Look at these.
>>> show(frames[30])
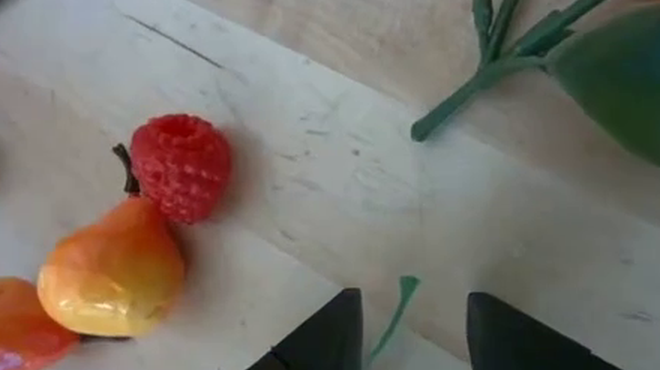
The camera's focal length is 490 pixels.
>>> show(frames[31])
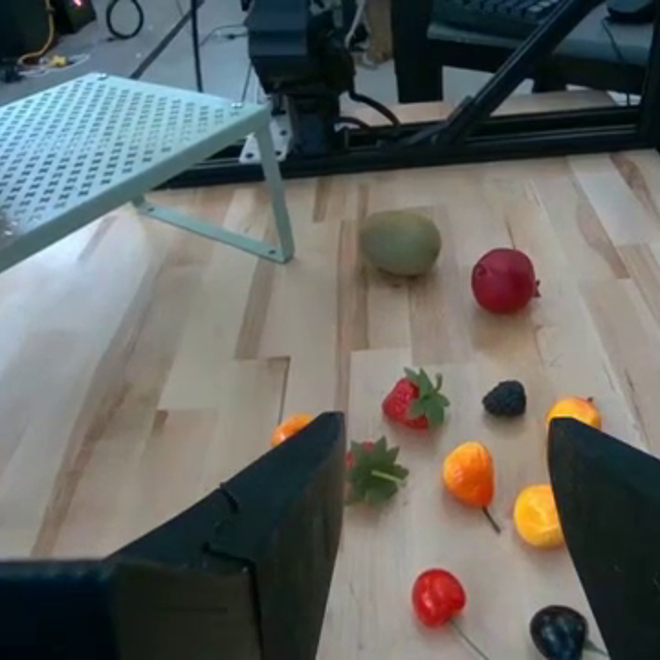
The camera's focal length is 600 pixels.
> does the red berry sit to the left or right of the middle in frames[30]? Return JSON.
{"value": "left"}
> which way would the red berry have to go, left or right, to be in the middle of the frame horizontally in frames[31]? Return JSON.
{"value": "left"}
